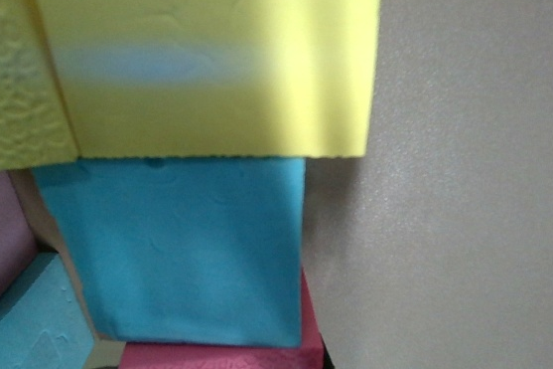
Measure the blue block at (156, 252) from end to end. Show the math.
True size: about 5.8 cm
Edge pixels: (69, 252), (299, 252)
Size in pixels = 299 - 69 = 230 px
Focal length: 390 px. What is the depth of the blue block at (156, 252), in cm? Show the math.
Depth = focal length * true size / size in pixels = 390 * 5.8 / 230 = 9.8 cm
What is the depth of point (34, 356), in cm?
15.5
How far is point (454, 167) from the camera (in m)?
0.136
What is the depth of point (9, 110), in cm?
7.4
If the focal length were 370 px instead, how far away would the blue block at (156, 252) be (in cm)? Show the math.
Depth = focal length * true size / size in pixels = 370 * 5.8 / 230 = 9.3 cm
